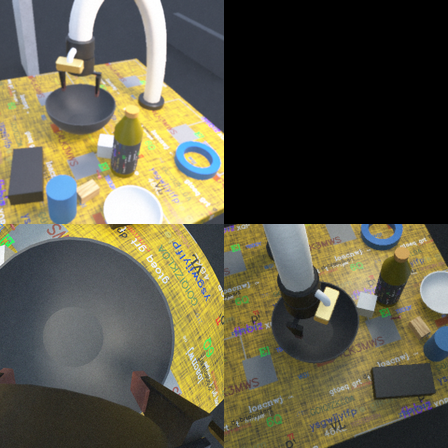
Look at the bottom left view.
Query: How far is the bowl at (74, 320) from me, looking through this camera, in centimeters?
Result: Roughly 18.6 centimeters.
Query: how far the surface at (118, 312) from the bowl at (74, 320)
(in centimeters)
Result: Approximately 5.7 centimeters.
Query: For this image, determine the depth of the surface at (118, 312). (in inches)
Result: Approximately 7.1 inches.
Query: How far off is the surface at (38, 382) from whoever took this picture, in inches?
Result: 6.8 inches, roughly.
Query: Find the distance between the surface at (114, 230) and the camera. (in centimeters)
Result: Approximately 17.9 centimeters.
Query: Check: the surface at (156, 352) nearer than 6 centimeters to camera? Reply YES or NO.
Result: NO.
